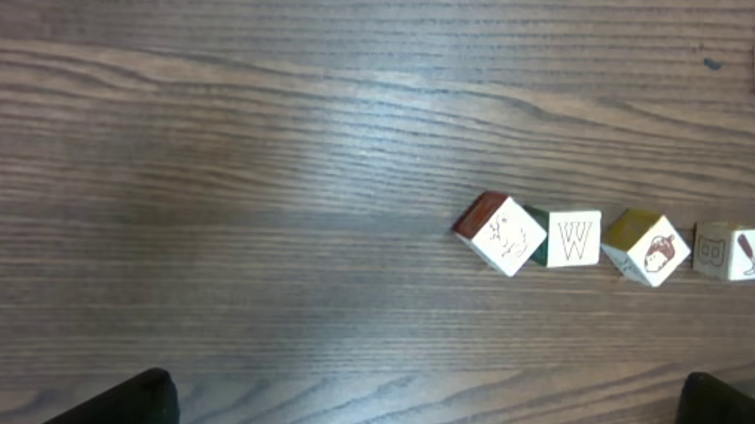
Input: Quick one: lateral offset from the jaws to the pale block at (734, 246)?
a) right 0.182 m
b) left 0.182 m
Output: a) right 0.182 m
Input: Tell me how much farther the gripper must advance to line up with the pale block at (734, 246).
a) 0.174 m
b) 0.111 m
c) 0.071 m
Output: a) 0.174 m
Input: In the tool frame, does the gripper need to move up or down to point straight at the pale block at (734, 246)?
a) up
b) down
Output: b) down
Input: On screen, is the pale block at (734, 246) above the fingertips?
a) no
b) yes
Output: b) yes
